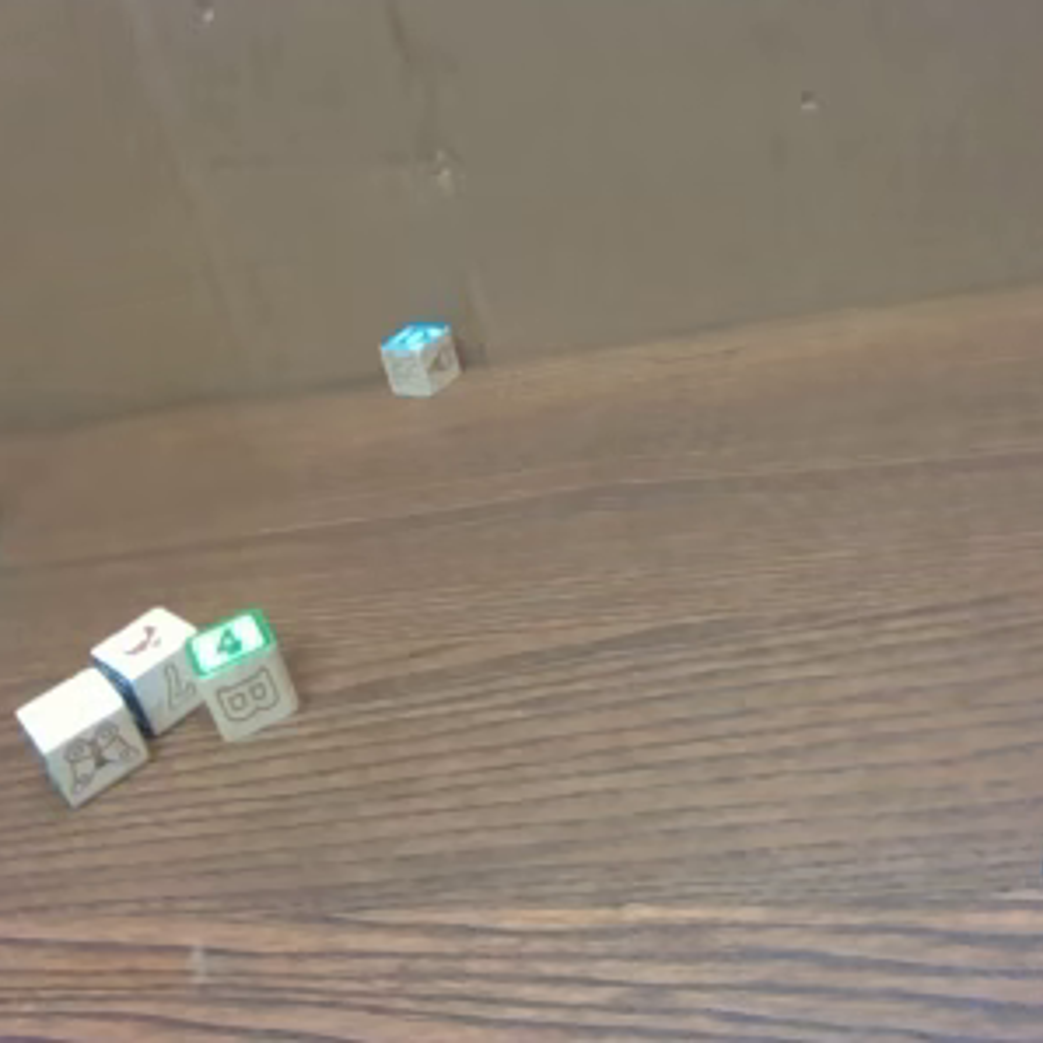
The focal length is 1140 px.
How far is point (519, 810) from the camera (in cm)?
34.2
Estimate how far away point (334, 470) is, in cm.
57.5
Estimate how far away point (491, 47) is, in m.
0.575
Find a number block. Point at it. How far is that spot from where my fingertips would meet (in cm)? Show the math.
Where the fingertips would meet: at (509, 825), depth ≈ 9.5 cm
Number block: at (236, 663), depth ≈ 39.5 cm
Ahead = object depth - fingertip depth = 39.5 - 9.5 = 30.0 cm
Right of the fingertips ≈ -9.6 cm
Down from the fingertips ≈ 5.4 cm
Total distance = √(ahead² + right² + down²) = √(30.0² + (-9.6)² + 5.4²) = 32.0 cm
